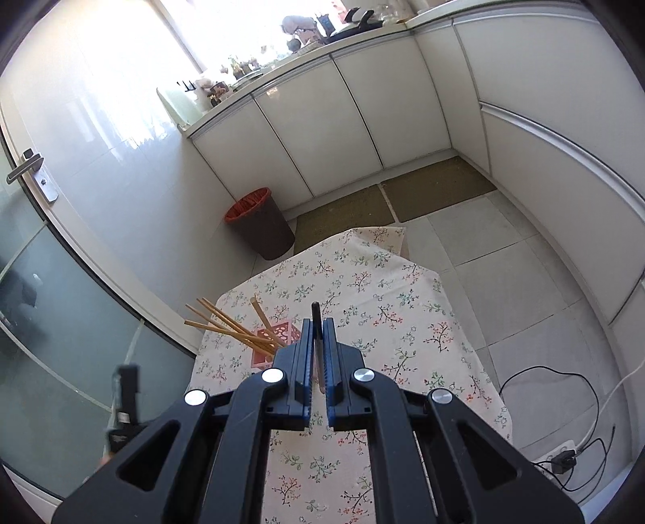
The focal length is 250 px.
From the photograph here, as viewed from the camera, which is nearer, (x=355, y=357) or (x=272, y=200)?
(x=355, y=357)

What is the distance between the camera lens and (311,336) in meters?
0.110

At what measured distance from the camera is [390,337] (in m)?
0.405

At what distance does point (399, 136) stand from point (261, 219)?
0.785 m

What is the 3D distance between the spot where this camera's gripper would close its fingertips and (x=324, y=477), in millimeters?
324

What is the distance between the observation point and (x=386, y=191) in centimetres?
119.4

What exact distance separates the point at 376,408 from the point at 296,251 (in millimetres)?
1150

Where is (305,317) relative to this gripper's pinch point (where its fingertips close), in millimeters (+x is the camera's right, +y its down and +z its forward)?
(-29, 75, 406)

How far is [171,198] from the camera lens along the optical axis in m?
0.860

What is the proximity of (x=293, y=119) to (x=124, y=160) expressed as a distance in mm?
761

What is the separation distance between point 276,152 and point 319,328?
1188 millimetres

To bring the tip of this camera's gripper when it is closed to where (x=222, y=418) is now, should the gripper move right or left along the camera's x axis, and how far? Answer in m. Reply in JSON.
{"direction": "left", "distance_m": 0.032}

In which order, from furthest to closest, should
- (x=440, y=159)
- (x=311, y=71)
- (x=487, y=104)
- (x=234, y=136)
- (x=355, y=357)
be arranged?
(x=440, y=159), (x=234, y=136), (x=311, y=71), (x=487, y=104), (x=355, y=357)

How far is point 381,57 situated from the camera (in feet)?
2.560

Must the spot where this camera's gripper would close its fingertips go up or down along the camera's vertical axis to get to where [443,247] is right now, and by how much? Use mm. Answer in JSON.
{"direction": "up", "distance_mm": 103}

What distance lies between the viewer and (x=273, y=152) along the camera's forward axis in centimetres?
112.9

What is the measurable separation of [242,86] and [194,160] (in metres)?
0.626

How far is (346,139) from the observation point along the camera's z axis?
1.085 meters

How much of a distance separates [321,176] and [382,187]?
330 mm

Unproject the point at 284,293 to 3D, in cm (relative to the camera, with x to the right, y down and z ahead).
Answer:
(-8.3, 6.8, 61.0)

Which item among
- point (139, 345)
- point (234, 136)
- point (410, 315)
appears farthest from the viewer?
point (234, 136)

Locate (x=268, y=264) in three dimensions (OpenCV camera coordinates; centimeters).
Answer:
(-25.4, -0.9, 124.6)

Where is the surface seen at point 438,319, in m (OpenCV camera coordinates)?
(0.206, 0.091, 0.383)

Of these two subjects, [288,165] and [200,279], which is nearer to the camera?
[200,279]

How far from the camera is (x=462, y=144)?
0.921 metres

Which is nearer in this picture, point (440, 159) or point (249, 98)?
point (249, 98)

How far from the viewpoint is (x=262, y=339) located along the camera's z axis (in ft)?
1.320
